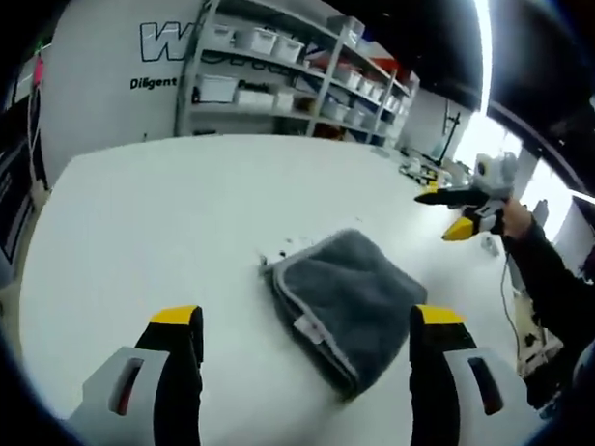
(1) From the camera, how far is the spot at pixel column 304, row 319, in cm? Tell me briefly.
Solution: Depth: 17cm.
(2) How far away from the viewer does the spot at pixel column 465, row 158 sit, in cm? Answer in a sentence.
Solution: Its depth is about 387cm.
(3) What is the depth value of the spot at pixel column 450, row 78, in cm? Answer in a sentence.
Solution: It's about 270cm away.
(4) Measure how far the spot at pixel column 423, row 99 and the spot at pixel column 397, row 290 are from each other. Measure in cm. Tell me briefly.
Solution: Approximately 653cm.
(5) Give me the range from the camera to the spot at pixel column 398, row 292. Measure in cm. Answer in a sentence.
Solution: The camera is 22cm from the spot at pixel column 398, row 292.
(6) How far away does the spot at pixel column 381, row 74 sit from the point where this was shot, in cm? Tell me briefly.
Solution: Maybe 256cm.
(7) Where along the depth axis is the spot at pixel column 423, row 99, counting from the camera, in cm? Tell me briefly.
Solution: 432cm or so.
